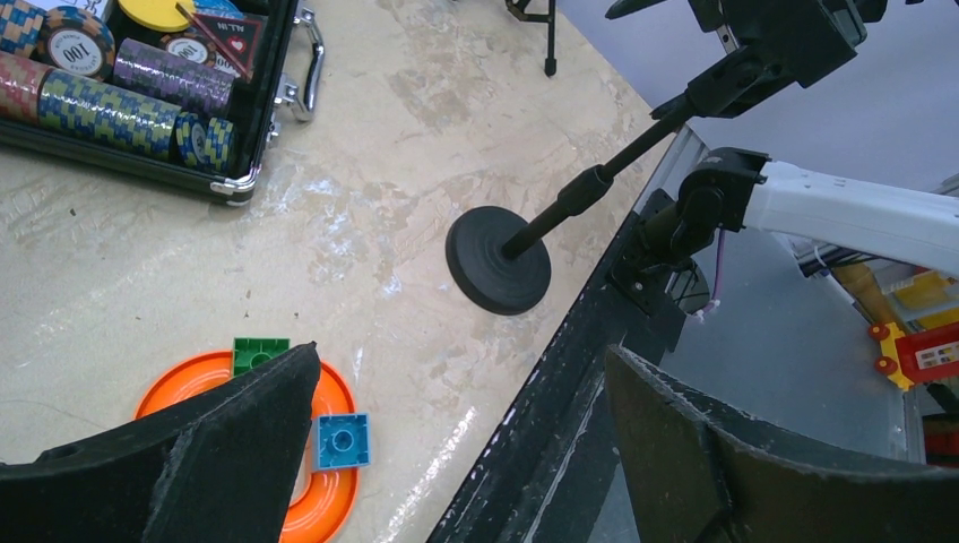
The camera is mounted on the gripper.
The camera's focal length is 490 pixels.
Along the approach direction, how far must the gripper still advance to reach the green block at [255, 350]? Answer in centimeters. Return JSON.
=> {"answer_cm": 8.5}
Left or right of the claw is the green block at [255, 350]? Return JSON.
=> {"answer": "left"}
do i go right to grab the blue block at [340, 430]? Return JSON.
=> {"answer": false}
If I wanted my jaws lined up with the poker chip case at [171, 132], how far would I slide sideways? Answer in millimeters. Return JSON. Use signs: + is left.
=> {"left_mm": 196}
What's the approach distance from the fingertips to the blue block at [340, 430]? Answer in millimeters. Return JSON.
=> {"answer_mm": 47}
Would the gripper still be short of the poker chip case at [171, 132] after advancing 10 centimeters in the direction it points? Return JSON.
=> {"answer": true}
